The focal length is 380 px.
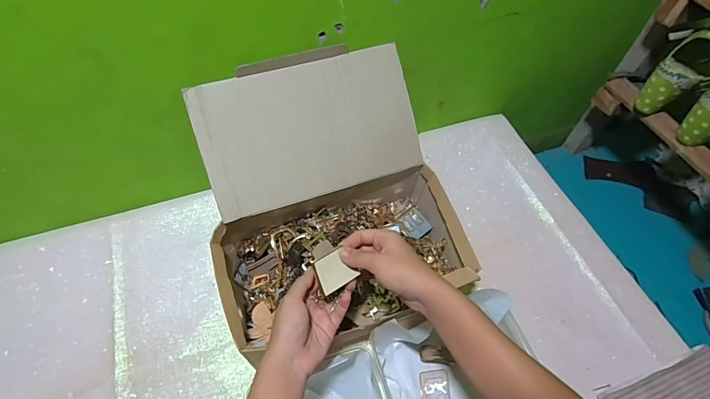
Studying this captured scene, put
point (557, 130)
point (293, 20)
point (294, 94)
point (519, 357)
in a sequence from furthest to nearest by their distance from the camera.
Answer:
point (557, 130), point (294, 94), point (293, 20), point (519, 357)

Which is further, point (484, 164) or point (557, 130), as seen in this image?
point (557, 130)

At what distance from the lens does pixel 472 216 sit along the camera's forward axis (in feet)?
2.232

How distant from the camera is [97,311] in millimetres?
566

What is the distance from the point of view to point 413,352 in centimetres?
55.1

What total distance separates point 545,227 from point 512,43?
0.327 metres

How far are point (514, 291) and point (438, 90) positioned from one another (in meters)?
0.370

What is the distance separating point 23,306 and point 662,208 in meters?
1.240

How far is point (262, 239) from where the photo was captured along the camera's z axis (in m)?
0.591

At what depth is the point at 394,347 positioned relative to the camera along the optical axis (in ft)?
1.807

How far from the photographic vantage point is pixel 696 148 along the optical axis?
24.97 inches

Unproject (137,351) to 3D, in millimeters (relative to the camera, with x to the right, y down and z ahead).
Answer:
(-307, 214, 543)

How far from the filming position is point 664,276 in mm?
799

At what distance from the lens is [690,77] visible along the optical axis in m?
0.596

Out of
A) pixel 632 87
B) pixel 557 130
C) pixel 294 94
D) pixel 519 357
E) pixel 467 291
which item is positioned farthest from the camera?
pixel 557 130

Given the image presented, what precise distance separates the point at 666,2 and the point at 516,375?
652 millimetres

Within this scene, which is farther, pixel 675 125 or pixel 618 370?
pixel 675 125

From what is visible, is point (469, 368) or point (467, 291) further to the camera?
point (467, 291)

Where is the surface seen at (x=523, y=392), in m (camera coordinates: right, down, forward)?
(0.145, 0.167, 0.336)

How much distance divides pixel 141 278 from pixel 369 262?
407 millimetres

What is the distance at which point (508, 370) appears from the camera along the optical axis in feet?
1.133

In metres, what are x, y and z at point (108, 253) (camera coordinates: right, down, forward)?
(-0.399, 0.087, 0.619)

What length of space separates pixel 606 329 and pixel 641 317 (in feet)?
0.194
